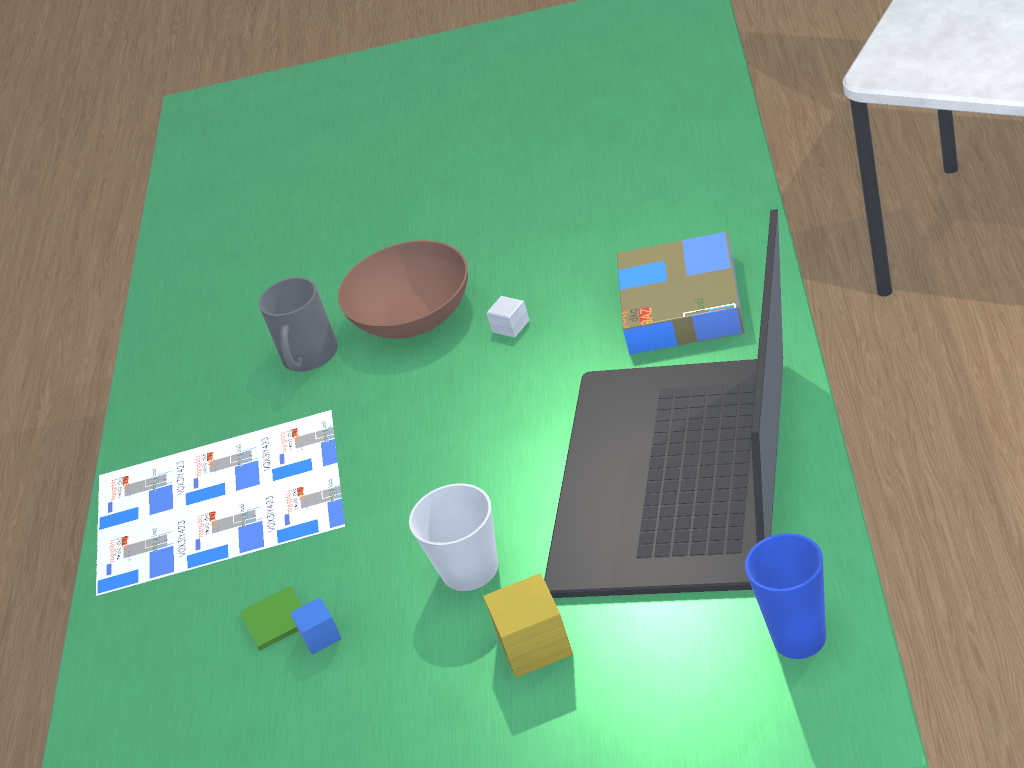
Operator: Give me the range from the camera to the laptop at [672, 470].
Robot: 211 centimeters
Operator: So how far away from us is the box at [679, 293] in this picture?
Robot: 229 centimeters
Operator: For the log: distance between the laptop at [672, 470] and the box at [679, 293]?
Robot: 27 centimeters
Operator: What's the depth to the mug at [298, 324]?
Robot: 237 centimeters
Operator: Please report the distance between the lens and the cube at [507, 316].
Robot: 235 centimeters
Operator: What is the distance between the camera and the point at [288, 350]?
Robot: 235 centimeters
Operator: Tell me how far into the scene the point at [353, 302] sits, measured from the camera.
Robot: 245 centimeters
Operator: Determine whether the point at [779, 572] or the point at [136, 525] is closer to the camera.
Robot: The point at [779, 572]
